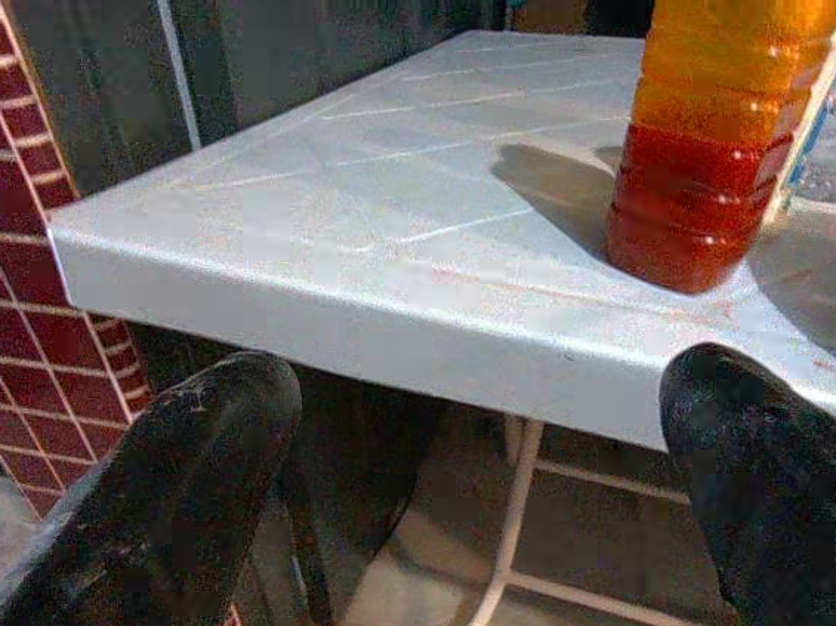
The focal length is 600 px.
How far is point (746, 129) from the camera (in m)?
0.21
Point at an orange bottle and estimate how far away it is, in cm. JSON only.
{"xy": [730, 65], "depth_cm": 20.3}
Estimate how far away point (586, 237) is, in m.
0.29
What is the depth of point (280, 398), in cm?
9.5
